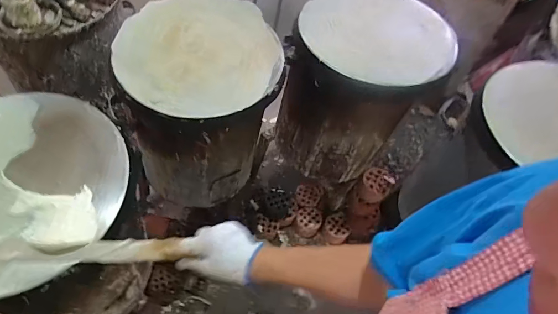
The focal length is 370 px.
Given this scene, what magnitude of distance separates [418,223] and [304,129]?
2.411ft

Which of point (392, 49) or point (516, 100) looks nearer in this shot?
point (516, 100)

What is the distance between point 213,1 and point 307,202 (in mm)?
865

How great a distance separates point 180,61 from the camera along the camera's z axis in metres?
0.808

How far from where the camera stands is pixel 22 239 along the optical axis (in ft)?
1.786

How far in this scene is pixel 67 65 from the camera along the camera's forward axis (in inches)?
35.24

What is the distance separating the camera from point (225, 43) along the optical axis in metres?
0.826

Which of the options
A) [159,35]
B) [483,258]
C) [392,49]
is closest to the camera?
[483,258]

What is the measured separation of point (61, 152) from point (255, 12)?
0.566 meters

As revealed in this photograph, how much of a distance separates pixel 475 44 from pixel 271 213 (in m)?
1.115

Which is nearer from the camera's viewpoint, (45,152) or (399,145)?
(45,152)

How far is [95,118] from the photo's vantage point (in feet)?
2.283

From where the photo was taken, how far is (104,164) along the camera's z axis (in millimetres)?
652

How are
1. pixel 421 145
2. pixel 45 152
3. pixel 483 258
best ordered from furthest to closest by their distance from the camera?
pixel 421 145 > pixel 45 152 > pixel 483 258

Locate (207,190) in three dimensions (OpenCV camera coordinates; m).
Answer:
(-0.215, 0.099, 1.075)

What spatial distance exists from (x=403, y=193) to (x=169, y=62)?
898 millimetres

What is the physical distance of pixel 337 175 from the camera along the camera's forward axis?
4.161 ft

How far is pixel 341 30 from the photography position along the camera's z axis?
104.7 centimetres

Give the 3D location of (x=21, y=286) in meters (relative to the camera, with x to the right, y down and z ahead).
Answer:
(-0.388, 0.194, 0.523)

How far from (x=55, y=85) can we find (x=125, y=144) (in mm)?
426

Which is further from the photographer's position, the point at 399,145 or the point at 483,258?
the point at 399,145

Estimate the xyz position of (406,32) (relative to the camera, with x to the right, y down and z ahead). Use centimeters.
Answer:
(35.0, -35.0, 107.6)

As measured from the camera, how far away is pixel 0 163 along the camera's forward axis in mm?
608
